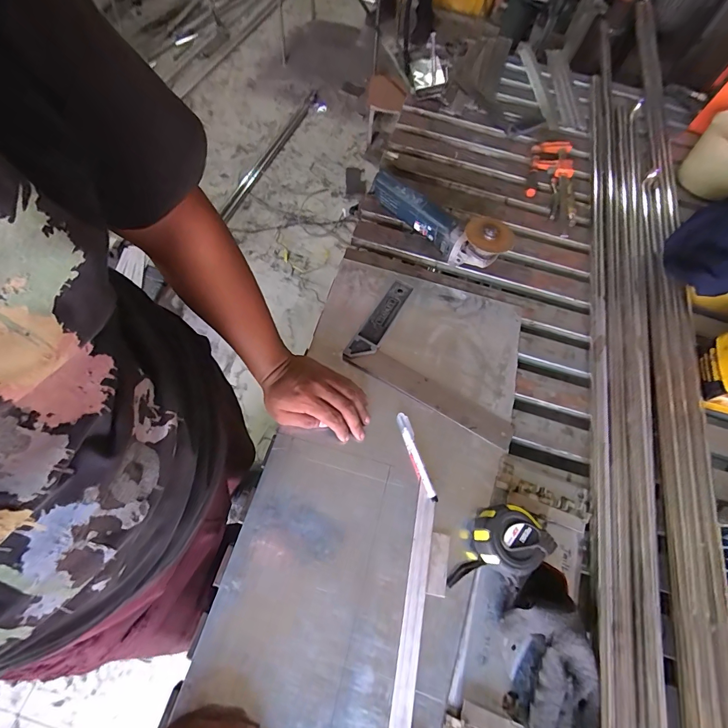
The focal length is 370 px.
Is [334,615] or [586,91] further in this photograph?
[586,91]

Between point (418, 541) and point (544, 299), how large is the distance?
48.4cm

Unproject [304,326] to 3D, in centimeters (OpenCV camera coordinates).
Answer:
(-26.7, -17.0, 164.8)

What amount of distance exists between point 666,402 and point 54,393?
0.776m

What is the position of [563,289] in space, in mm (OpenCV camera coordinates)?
(377, -142, 693)

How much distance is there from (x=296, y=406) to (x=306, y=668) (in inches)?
12.19

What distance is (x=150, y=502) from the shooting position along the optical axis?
12.03 inches

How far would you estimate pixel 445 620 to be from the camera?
0.461 metres

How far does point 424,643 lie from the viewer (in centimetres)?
45.3

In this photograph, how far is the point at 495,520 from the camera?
0.471 metres

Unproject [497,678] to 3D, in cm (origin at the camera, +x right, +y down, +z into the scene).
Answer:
(16.0, 37.8, 43.9)

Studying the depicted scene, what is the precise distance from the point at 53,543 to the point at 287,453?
0.308 meters

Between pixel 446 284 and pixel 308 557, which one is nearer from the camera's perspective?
pixel 308 557

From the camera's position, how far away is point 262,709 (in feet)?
1.361

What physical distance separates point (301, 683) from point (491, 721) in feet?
0.718

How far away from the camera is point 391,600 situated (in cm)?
45.9

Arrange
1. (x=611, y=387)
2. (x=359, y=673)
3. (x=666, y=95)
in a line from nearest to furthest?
(x=359, y=673)
(x=611, y=387)
(x=666, y=95)

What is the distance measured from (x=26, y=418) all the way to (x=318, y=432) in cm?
36.5

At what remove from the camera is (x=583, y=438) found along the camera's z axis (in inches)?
22.30

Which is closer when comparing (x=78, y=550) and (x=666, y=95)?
(x=78, y=550)

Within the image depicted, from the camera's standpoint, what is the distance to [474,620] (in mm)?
463

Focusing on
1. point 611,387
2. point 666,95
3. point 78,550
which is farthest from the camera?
point 666,95

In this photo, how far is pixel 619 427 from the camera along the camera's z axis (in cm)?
56.3
